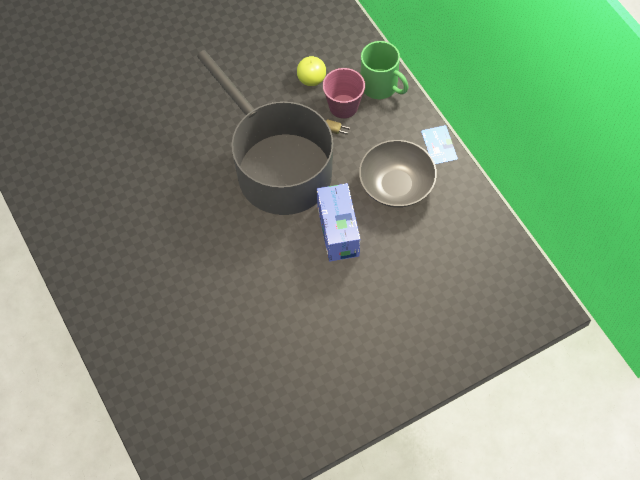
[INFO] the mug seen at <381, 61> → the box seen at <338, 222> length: 0.43 m
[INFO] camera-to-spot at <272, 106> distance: 2.16 m
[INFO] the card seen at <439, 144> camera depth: 2.24 m
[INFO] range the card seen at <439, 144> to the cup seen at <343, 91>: 0.24 m
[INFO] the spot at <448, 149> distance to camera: 2.23 m
